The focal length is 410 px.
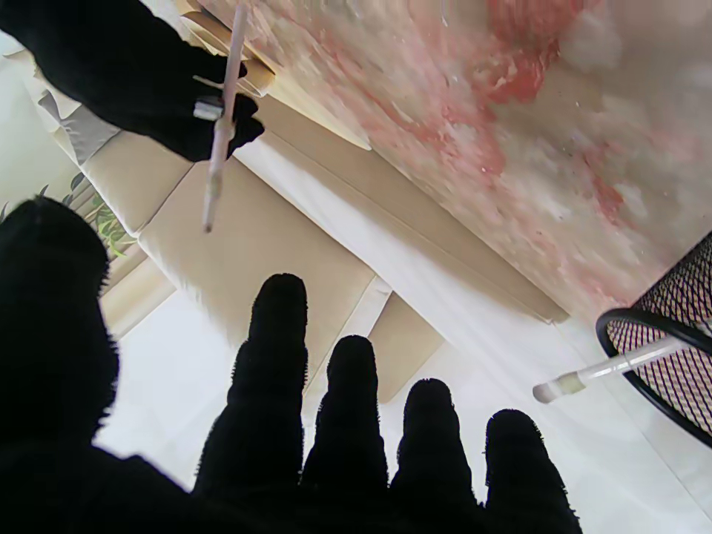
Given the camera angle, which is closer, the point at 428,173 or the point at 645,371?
the point at 645,371

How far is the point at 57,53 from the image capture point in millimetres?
231

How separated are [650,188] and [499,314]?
282 millimetres

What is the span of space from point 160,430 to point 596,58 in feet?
1.951

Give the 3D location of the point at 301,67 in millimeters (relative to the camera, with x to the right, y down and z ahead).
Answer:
(-81, -291, 592)

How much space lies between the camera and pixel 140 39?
0.886ft

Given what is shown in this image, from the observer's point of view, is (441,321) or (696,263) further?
(441,321)

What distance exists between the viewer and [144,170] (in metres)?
0.691

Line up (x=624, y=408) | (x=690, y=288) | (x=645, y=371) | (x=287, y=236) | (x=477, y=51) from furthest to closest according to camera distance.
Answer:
(x=287, y=236), (x=624, y=408), (x=477, y=51), (x=645, y=371), (x=690, y=288)

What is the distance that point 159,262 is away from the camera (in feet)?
2.023

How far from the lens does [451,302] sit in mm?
530

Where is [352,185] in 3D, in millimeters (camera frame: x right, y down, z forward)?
(-6, -123, 614)

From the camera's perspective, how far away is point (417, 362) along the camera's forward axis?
51.3 cm

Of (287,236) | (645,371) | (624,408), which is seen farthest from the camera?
(287,236)

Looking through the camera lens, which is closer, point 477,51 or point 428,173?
point 477,51

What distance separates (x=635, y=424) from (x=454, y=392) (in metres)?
0.187

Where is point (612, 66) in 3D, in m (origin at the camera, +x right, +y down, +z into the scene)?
(0.128, -0.101, 0.215)

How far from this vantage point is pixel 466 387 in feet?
1.636

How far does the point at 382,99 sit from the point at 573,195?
235 millimetres

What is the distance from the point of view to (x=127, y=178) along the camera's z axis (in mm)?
690

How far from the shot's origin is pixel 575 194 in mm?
316

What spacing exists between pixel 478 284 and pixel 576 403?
0.559 ft

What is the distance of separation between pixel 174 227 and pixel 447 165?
1.427 ft
